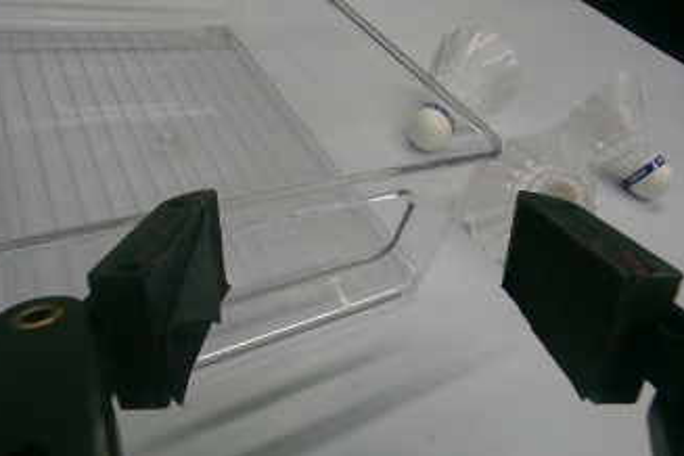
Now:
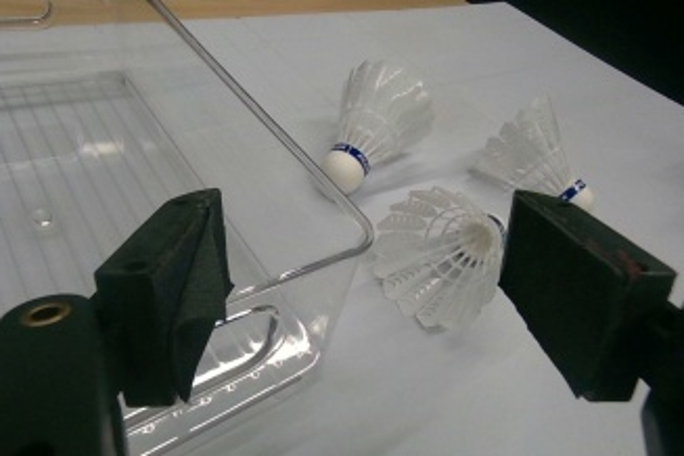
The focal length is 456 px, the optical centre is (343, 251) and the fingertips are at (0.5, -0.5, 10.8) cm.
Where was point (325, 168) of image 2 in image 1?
[416, 123]
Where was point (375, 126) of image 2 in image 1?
[466, 87]
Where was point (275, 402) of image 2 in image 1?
[374, 314]
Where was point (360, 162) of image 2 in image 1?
[449, 121]
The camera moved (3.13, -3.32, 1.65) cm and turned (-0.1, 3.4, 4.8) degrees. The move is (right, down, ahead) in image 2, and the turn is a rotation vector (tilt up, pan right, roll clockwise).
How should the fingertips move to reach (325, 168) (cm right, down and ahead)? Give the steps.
Match in image 1: (416, 123)
Lens distortion: small
With the camera's turn undone = (416, 123) rotated by (0.1, -3.4, -4.8) degrees = (378, 119)
Parallax in x = 378 − 325 = 53 px
Pixels from centre = 378 − 343 = 35 px
Depth = (focal length × move right − pixels from centre × move ahead) ÷ parallax = (456 × 3.13 − 35 × 1.65) ÷ 53 = (1427.28 − 57.75) ÷ 53 = 1369.53 ÷ 53 = 25.8 cm
Right of the camera = (x − centre x) × depth ÷ focal length = (325 − 343) × 25.8 ÷ 456 = -1.0 cm
Down from the camera = (y − centre y) × depth ÷ focal length = (168 − 251) × 25.8 ÷ 456 = -4.7 cm
Offset = (right, down, depth) − fingertips = (-1.0, -4.7, 25.8) − (0.5, -0.5, 10.8) = (-1.5, -4.2, 15.0) cm
Between the fingers? no
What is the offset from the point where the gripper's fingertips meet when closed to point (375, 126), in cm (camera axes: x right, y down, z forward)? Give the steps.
Match in image 1: (466, 87)
Lens distortion: small
With the camera's turn undone = (466, 87) rotated by (0.1, -3.4, -4.8) degrees = (424, 80)
Parallax in x = 424 − 375 = 49 px
Pixels from centre = 424 − 343 = 81 px
Depth = (focal length × move right − pixels from centre × move ahead) ÷ parallax = (456 × 3.13 − 81 × 1.65) ÷ 49 = (1427.28 − 133.65) ÷ 49 = 1293.63 ÷ 49 = 26.4 cm
Right of the camera = (x − centre x) × depth ÷ focal length = (375 − 343) × 26.4 ÷ 456 = 1.9 cm
Down from the camera = (y − centre y) × depth ÷ focal length = (126 − 251) × 26.4 ÷ 456 = -7.2 cm
Offset = (right, down, depth) − fingertips = (1.9, -7.2, 26.4) − (0.5, -0.5, 10.8) = (1.4, -6.7, 15.6) cm
Between the fingers? no
